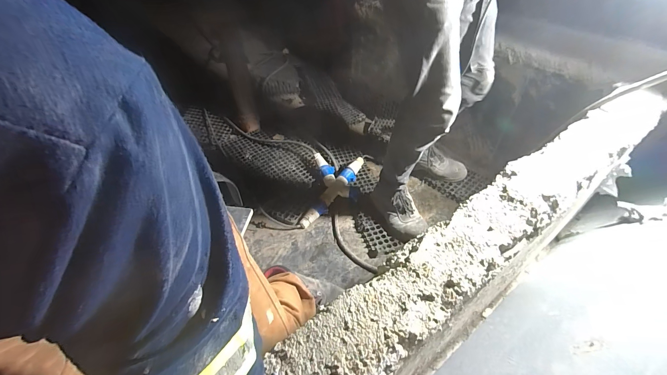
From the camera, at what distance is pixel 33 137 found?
7.8 cm

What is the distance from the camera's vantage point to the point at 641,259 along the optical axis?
22.13 inches

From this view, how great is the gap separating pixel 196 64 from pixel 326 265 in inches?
72.58

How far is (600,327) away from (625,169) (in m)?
0.419

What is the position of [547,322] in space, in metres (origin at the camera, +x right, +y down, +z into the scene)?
(0.393, 0.248, 0.535)

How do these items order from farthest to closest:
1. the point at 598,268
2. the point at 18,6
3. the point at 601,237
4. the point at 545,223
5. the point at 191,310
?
the point at 601,237, the point at 598,268, the point at 545,223, the point at 191,310, the point at 18,6

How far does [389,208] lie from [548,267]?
19.43 inches

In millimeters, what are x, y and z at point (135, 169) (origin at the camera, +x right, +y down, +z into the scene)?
(-66, -6, 97)

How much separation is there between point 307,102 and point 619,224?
1.442 m

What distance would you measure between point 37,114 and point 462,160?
52.49 inches

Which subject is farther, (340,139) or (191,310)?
(340,139)

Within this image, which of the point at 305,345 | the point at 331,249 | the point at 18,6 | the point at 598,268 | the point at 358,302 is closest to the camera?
the point at 18,6

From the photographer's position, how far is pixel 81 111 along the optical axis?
87 mm

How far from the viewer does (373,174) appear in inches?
50.65

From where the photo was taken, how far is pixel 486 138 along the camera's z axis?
1.184 metres

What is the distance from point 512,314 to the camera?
0.625 m

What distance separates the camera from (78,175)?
84mm

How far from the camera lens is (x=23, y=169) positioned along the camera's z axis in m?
0.078

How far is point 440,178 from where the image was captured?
1214 millimetres

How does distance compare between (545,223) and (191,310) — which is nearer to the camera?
(191,310)

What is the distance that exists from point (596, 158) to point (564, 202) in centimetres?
15.7

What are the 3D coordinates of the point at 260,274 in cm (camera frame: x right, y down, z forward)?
(-12.3, 14.6, 49.0)

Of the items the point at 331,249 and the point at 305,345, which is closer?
the point at 305,345
